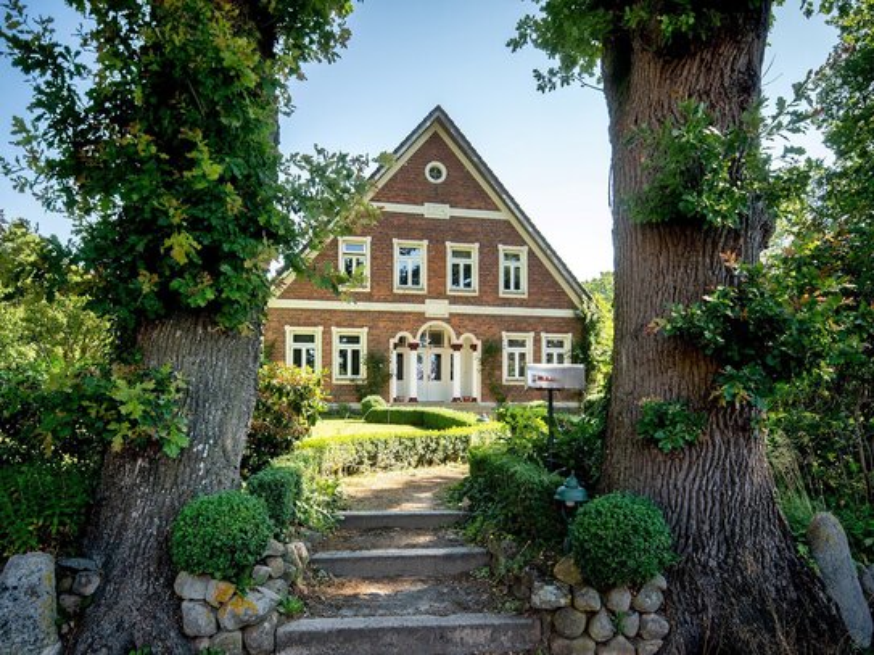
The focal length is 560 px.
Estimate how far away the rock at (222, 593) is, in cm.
365.2
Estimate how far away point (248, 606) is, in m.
3.64
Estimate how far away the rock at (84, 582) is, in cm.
364.6
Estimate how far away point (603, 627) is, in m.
3.68
